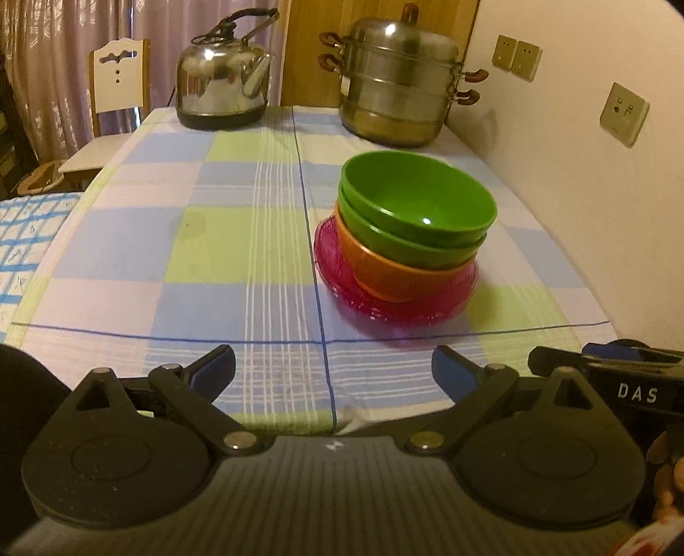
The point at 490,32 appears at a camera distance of 590 mm.
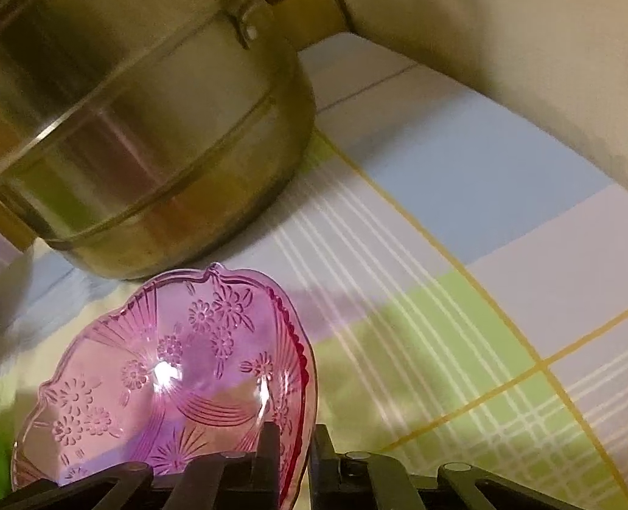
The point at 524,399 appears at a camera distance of 177 mm.
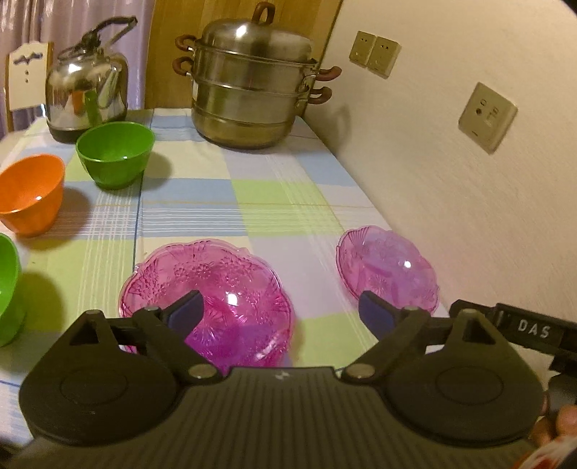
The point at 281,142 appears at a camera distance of 659 mm.
